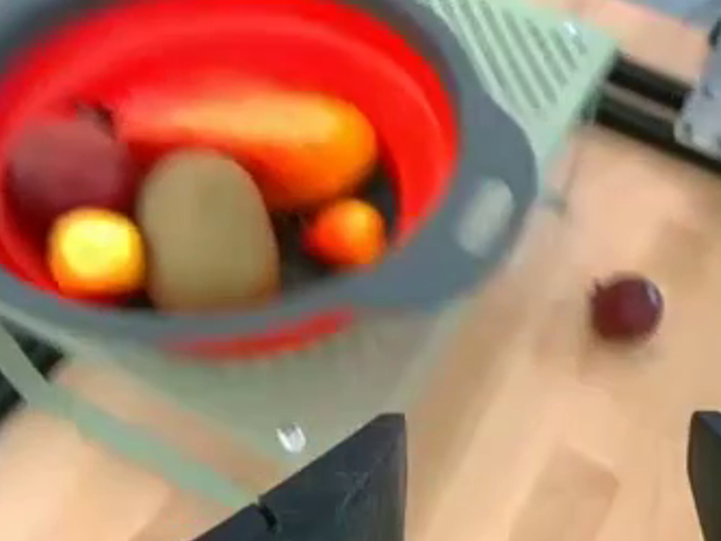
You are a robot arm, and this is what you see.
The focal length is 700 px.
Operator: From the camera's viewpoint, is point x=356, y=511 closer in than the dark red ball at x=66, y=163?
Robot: yes
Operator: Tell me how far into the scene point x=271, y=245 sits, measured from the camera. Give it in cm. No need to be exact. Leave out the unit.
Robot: 28
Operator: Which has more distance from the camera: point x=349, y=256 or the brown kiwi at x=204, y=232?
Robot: point x=349, y=256
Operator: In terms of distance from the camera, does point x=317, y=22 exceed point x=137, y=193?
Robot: yes
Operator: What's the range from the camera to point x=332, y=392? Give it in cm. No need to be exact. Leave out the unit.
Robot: 28
